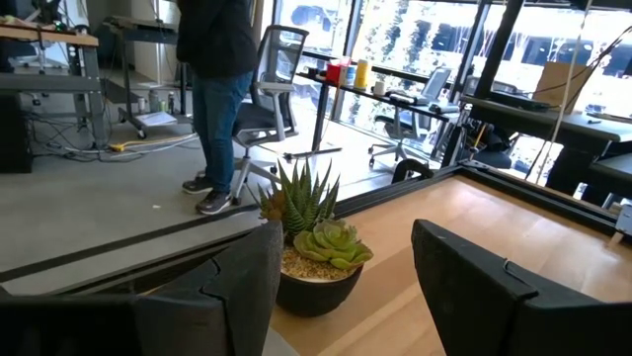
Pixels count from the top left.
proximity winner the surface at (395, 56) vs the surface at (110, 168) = surface at (110, 168)
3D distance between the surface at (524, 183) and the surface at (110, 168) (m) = 2.63
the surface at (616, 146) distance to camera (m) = 0.88
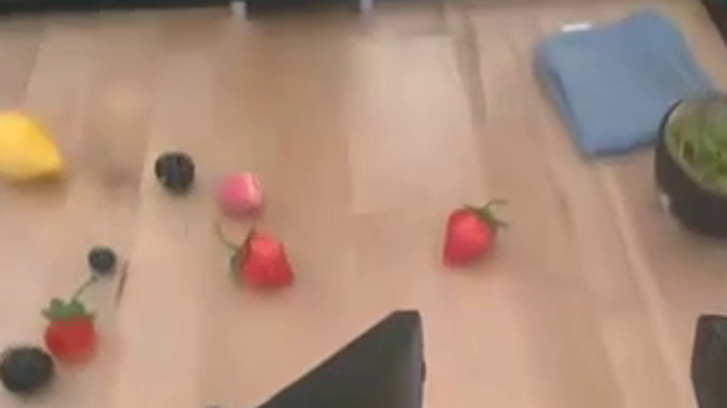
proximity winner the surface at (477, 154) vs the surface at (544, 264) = surface at (544, 264)
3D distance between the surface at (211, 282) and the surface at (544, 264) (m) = 0.21
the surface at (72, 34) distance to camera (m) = 0.64
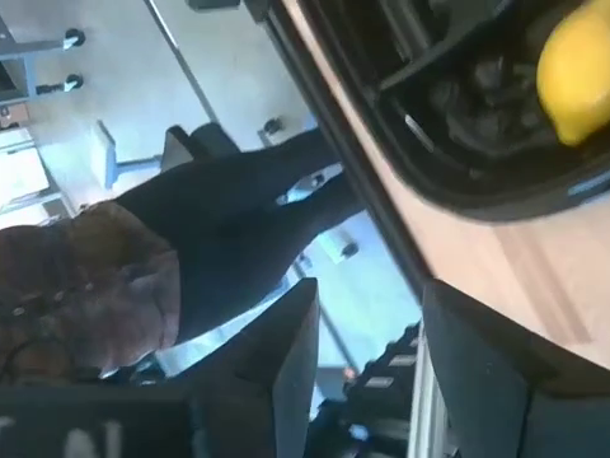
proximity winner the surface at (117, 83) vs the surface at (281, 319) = surface at (281, 319)
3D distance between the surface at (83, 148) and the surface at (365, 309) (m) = 3.51
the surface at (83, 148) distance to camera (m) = 4.07
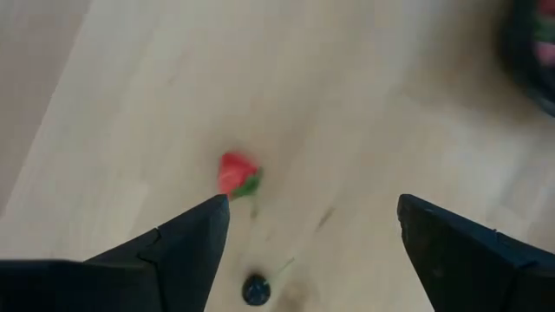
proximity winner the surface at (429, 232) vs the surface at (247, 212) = surface at (429, 232)
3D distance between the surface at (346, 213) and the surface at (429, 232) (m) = 0.17
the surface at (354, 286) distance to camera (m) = 0.27
